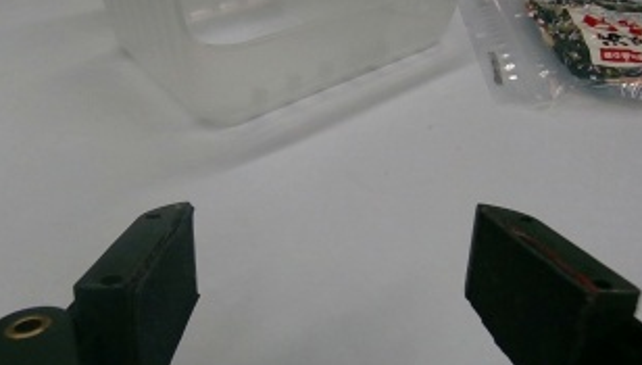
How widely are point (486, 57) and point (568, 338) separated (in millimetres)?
319

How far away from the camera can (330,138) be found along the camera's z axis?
0.261 m

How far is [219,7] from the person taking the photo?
1.151 ft

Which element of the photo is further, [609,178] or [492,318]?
[609,178]

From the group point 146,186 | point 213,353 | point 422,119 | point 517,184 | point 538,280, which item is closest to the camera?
point 538,280

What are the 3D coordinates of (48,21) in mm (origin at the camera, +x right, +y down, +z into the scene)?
(-198, -117, 321)

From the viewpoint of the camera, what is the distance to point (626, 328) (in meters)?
0.070

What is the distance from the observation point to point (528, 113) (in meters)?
0.305

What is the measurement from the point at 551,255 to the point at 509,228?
11 millimetres

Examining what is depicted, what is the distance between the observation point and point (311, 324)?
0.174m

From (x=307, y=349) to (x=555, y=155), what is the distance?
19.5cm

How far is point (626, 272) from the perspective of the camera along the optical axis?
8.44 inches

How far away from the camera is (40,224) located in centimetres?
19.3

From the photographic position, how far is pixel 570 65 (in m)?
0.340

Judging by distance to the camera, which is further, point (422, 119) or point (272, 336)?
point (422, 119)

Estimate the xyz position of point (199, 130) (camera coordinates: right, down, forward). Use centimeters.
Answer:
(-6.9, -2.9, 25.2)

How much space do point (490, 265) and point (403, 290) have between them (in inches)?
3.97
